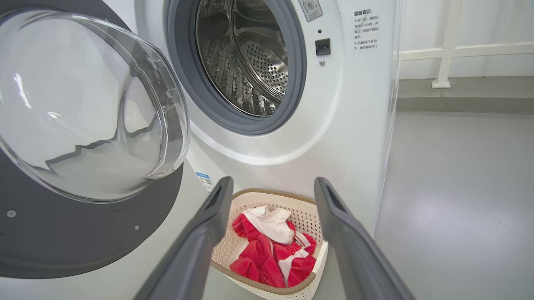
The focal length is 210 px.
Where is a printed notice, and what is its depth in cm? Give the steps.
Position in the image: (366, 18)
Edge pixels: (353, 29), (378, 30)
Apparent span = sqrt((378 - 353)^2 + (30 - 29)^2) = 25 px
Physical span: about 2.9 cm
Depth = focal length * physical span / apparent span = 210 * 2.9 / 25 = 24.4 cm
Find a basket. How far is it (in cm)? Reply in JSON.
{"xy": [251, 198], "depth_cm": 57.5}
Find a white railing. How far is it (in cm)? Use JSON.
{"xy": [449, 51], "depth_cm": 84.8}
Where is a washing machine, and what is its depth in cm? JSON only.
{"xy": [286, 136], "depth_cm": 44.8}
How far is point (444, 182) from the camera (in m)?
0.602
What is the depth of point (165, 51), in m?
0.467
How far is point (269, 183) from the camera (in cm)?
54.8
